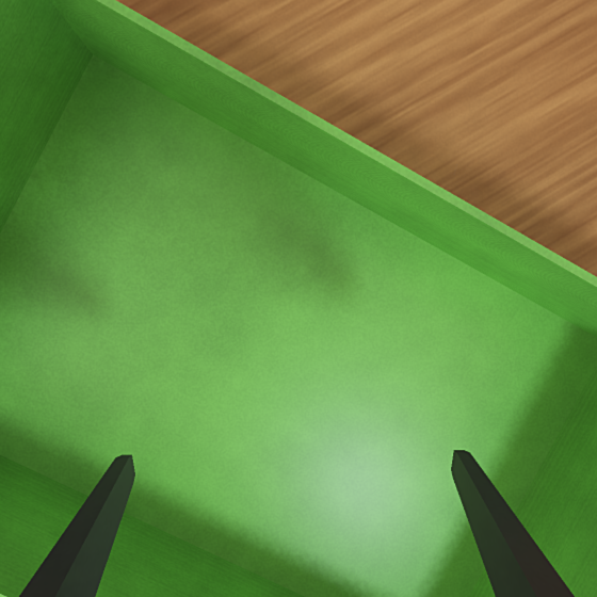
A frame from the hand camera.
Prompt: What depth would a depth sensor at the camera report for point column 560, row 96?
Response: about 16.5 centimeters

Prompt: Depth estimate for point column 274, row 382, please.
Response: about 16.1 centimeters

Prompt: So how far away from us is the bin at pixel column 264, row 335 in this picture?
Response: about 16.0 centimeters

